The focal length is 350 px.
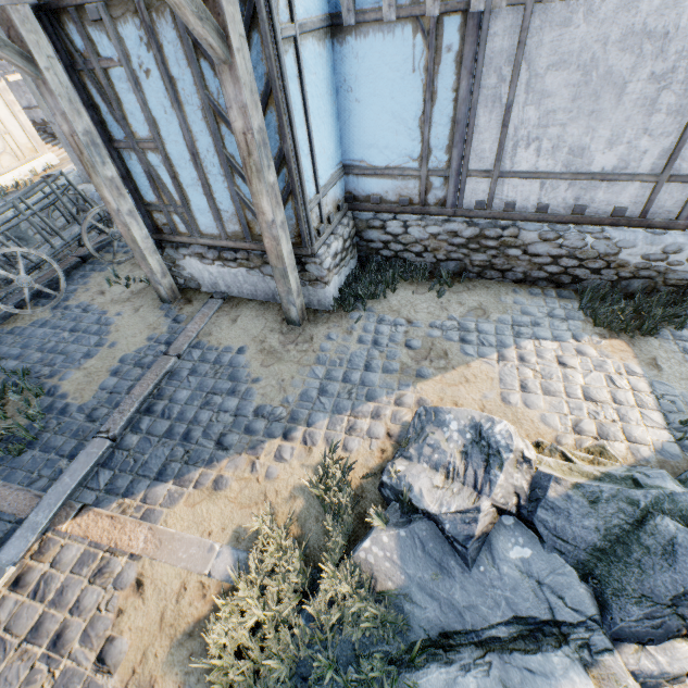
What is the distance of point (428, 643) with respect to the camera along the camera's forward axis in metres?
2.58

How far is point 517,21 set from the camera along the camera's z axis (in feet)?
12.9

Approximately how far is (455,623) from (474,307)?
4.15 m

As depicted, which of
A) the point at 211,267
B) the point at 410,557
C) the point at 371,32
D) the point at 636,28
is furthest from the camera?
the point at 211,267

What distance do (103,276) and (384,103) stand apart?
6.43m

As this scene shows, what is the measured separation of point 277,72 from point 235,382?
146 inches

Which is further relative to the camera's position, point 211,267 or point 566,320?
point 211,267

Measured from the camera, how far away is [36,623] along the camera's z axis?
307 cm

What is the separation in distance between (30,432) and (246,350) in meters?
2.95

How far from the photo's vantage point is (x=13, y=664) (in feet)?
9.45

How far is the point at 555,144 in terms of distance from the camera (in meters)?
4.56

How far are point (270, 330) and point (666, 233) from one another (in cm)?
577

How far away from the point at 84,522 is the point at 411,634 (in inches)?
135

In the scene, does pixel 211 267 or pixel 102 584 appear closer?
pixel 102 584

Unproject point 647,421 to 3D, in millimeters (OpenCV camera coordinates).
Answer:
(3386, 865, 3887)

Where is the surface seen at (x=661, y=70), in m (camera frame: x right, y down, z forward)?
(3.46, -2.98, 3.81)

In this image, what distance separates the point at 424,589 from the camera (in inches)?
108

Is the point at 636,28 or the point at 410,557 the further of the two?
the point at 636,28

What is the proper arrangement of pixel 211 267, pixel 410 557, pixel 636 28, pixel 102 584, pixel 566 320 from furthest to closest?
pixel 211 267 → pixel 566 320 → pixel 636 28 → pixel 102 584 → pixel 410 557

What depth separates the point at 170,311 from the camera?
6220 millimetres

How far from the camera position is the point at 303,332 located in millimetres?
5488

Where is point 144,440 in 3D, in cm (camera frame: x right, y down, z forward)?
(-250, 121, 433)

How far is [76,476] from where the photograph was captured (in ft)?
13.1
